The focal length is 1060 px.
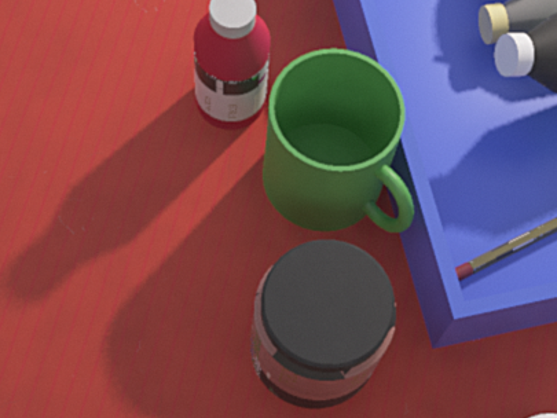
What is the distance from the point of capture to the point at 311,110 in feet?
2.596

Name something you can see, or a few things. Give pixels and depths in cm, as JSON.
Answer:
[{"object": "mug", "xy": [334, 129], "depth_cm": 81.2}, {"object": "jar", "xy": [321, 323], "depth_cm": 64.4}, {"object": "pencil", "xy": [531, 237], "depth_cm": 77.7}]

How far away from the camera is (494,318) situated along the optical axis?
0.710 m

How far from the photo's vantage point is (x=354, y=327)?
2.112 feet

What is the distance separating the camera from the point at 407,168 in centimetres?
72.9

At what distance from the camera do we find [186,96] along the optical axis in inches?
32.27

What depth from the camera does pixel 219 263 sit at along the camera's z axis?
0.770 meters

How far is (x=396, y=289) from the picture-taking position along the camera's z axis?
76.9 cm
